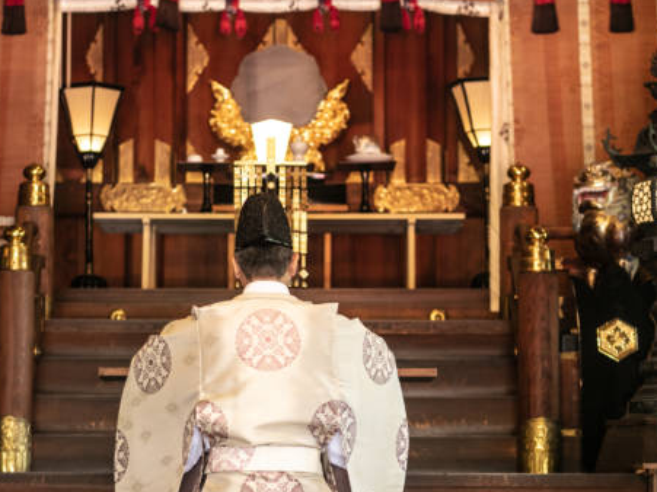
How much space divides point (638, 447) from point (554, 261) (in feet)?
3.13

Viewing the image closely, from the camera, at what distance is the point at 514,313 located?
7318mm

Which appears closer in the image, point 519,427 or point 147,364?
point 147,364

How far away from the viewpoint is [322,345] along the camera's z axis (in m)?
4.73

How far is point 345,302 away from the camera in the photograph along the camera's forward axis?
26.9 ft

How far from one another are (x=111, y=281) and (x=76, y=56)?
1.58 meters

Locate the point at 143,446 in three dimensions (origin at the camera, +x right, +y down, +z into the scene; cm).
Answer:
(-60, 65, 492)

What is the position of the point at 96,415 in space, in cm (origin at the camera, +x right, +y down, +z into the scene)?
(-104, 76, 683)

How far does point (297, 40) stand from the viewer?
1070 cm

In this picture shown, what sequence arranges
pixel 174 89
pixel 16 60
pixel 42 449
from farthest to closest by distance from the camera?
pixel 174 89, pixel 16 60, pixel 42 449

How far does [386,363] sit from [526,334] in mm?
2053

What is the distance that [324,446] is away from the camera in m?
4.68

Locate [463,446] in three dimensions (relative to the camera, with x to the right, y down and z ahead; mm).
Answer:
(594, 880, 6754)

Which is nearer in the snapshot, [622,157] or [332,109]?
[622,157]

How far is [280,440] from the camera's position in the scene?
4.62 metres

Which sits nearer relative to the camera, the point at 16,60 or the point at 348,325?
the point at 348,325

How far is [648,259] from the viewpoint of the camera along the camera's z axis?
23.4 feet

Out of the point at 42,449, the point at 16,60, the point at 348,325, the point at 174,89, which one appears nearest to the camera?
the point at 348,325

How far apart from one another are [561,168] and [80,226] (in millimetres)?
3317

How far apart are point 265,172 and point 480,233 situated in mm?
2094

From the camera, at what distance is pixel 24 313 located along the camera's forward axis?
6807 mm

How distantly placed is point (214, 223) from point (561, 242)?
209cm

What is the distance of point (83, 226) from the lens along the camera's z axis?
33.7 ft
